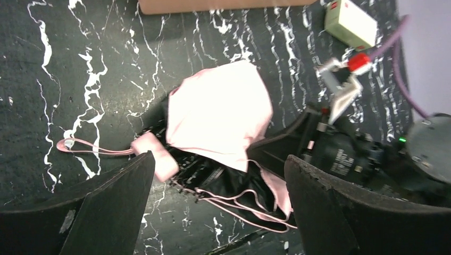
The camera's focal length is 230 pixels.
How far do I shift left or right to line up with the strap located at (61, 147)?
left by 17.1 centimetres
Along the approach direction, how far must the gripper still advance to reach the strap located at (61, 147)?
6.1 centimetres
